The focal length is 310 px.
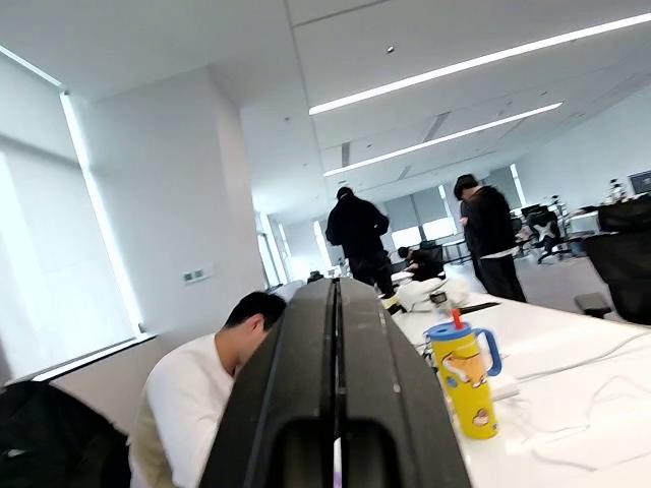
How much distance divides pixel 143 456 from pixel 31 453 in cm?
36.7

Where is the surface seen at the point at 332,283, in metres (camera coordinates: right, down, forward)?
(0.000, 0.005, 0.091)

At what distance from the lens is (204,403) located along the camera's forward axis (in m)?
0.791

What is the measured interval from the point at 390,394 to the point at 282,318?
1.23 inches

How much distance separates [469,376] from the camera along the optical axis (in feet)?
1.850

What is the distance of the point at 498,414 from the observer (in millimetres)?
630

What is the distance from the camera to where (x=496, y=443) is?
1.804ft

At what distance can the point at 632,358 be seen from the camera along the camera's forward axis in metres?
0.677

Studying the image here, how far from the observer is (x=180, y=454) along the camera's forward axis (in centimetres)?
66.7

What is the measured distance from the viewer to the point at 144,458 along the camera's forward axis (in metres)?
0.842

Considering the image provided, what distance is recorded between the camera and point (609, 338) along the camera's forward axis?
80.2cm

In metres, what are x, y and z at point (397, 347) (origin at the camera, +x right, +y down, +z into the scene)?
(0.014, 0.017, 0.066)

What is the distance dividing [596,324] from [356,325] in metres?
1.152

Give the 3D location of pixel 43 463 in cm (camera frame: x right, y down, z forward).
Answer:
(-85.2, 58.2, 88.7)

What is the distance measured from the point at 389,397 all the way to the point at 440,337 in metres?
0.564

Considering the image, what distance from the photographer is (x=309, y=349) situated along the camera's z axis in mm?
66
